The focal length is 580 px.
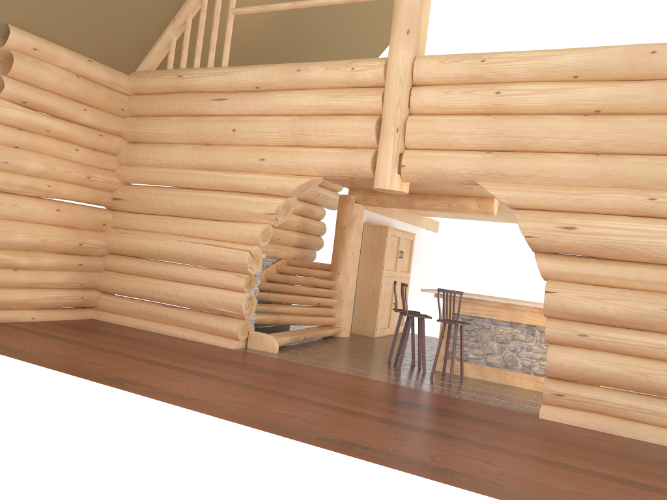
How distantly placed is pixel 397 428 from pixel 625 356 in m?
2.89

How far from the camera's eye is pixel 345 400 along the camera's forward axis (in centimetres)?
651

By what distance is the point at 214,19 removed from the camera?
32.0 feet

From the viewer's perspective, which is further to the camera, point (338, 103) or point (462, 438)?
point (338, 103)

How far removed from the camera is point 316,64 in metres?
8.67

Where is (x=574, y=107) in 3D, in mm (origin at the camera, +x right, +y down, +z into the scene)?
(2933, -1734, 7039)

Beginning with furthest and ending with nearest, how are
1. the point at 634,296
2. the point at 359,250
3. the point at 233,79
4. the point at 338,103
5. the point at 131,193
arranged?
the point at 359,250 > the point at 131,193 > the point at 233,79 > the point at 338,103 > the point at 634,296

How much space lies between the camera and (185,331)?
30.6ft

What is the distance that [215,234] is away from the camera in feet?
30.6

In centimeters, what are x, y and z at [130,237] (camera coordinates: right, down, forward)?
(-349, -21, 995)

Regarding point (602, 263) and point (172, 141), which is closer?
point (602, 263)

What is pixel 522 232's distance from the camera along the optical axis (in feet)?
23.1

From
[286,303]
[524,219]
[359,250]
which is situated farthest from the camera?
[359,250]

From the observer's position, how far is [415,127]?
7.80 metres

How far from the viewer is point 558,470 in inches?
194

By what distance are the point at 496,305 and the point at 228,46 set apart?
237 inches

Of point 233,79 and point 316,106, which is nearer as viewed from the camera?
point 316,106

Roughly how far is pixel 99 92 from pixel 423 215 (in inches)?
356

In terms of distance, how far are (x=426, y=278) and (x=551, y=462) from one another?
39.3 ft

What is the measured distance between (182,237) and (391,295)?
5.30 meters

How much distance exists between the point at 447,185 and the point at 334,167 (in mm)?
2465

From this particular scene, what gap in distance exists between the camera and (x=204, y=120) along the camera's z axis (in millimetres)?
9481

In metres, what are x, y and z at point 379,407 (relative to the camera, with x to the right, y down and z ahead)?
(0.50, 1.73, 6.34)
